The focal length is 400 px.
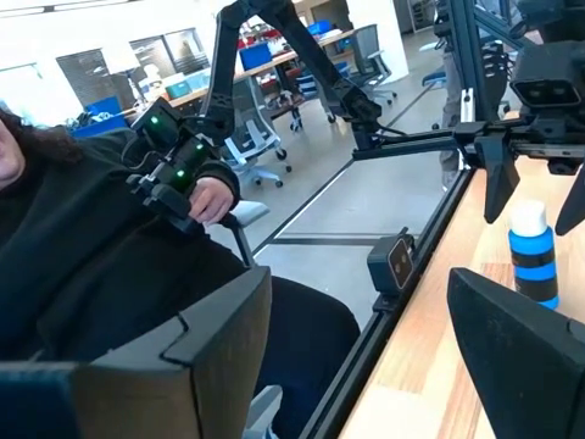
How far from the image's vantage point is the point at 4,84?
11.966 feet

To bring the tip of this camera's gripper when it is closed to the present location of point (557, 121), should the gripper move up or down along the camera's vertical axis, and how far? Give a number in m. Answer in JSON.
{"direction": "up", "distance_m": 0.100}

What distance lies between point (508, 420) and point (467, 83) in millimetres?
709

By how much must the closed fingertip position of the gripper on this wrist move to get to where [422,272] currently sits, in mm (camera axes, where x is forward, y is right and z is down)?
(341, 131, 44)

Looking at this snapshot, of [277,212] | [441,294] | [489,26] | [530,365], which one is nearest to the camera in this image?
[530,365]

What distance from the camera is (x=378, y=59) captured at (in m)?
4.840

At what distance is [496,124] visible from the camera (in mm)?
351

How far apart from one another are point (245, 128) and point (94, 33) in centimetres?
166.9

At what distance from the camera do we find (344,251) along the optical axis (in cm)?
222.7

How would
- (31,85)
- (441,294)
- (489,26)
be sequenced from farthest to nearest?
(31,85) > (489,26) > (441,294)

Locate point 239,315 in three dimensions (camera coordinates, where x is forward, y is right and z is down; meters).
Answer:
(0.080, -0.010, 0.019)

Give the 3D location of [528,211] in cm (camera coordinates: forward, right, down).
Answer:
(30.0, 18.8, -0.6)

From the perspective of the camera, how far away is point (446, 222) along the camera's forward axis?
530mm

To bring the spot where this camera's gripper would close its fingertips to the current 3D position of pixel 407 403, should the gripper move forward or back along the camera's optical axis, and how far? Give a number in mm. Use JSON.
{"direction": "forward", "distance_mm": 197}

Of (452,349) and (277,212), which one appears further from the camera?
(277,212)

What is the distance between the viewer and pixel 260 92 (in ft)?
12.411

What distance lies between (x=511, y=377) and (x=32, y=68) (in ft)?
14.863

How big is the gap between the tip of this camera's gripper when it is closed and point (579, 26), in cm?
32.7

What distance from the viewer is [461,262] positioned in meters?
0.434

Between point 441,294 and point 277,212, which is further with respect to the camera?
point 277,212

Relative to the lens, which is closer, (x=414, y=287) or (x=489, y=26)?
(x=414, y=287)

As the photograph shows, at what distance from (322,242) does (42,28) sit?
10.716 ft

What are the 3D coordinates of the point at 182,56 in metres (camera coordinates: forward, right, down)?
(4.071, -1.097, -1.638)

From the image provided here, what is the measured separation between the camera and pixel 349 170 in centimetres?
348.0

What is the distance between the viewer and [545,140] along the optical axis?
1.062ft

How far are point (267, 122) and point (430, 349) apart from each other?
362.9cm

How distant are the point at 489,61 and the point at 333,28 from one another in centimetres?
444.5
